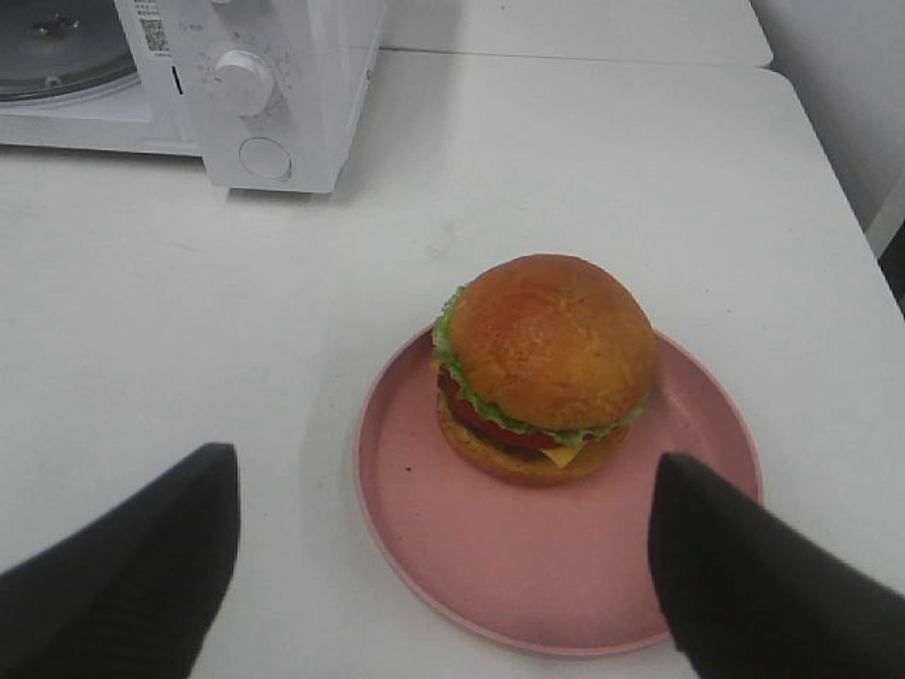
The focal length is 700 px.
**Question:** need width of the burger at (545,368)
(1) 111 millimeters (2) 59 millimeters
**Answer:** (1) 111 millimeters

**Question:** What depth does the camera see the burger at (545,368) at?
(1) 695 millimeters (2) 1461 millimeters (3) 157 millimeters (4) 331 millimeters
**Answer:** (4) 331 millimeters

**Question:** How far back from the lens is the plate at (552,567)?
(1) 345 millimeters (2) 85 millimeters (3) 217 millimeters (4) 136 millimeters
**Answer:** (1) 345 millimeters

